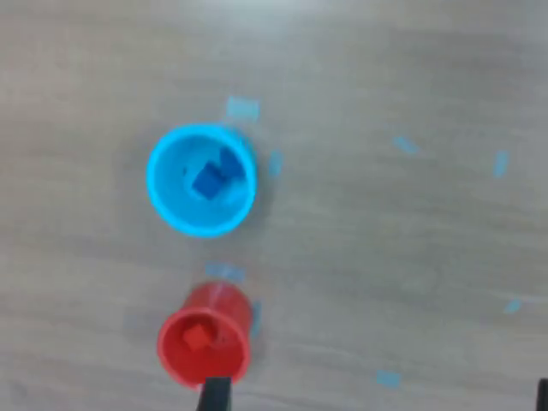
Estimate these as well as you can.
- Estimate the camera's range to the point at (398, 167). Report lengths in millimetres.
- About 518 mm.
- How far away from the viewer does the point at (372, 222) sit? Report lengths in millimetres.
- About 540 mm.
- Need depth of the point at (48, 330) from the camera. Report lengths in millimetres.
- About 629 mm.
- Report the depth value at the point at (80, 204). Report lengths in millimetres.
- About 571 mm.
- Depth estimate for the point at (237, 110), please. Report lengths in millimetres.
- About 517 mm.
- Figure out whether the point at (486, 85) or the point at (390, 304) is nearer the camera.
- The point at (486, 85).
